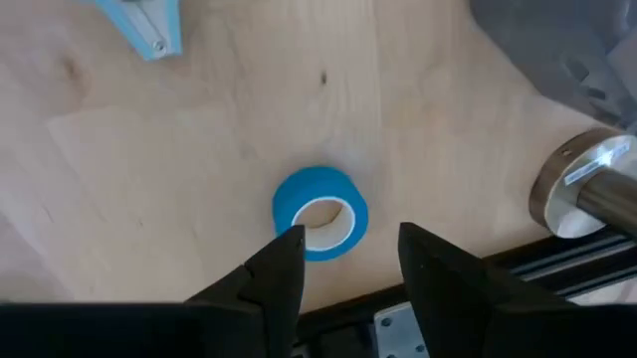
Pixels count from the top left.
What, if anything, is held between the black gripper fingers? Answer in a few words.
Nothing, they're open and empty.

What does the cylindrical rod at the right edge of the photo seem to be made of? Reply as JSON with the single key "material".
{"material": "metal"}

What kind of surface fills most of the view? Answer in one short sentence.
It is a flat, light-coloured wooden surface.

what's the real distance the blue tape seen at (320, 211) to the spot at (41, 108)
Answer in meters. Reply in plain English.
It comes to 0.173 meters.

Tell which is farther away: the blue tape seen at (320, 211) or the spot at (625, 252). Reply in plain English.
The farther one is the spot at (625, 252).

